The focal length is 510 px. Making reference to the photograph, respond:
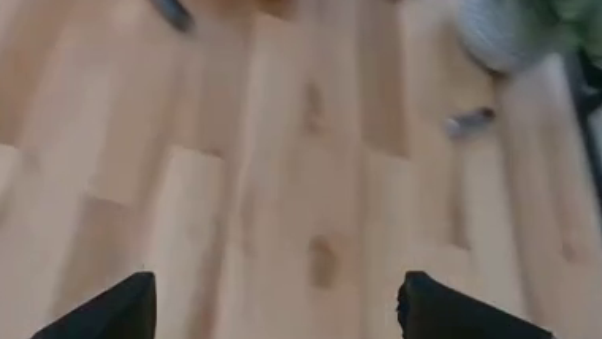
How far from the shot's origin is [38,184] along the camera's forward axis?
274mm

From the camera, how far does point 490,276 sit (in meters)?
0.38

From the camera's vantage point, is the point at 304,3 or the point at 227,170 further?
the point at 304,3

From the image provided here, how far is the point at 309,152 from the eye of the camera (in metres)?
0.37

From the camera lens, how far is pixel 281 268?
313mm

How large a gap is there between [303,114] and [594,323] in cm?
26.6

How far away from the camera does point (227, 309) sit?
0.937 ft

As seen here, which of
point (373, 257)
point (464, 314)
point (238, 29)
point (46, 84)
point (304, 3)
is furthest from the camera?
point (304, 3)

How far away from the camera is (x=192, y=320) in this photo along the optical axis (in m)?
0.27

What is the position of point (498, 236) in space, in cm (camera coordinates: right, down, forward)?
(14.6, 5.1, 40.2)

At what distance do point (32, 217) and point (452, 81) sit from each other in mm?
360

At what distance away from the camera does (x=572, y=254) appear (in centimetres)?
42.6

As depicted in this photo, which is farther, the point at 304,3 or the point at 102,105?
the point at 304,3

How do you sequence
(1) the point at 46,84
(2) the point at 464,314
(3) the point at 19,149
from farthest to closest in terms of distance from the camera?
(1) the point at 46,84 → (3) the point at 19,149 → (2) the point at 464,314

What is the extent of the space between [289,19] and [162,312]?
260 mm

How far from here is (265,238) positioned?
31.8 cm

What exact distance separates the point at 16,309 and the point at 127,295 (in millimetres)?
195

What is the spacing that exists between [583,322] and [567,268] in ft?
0.14

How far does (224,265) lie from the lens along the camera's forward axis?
0.30 metres

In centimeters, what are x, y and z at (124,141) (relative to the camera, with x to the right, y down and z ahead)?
(-11.0, -1.7, 31.1)

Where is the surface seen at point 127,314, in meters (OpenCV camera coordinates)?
(-0.028, 0.024, 0.080)

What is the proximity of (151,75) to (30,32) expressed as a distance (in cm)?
8.1
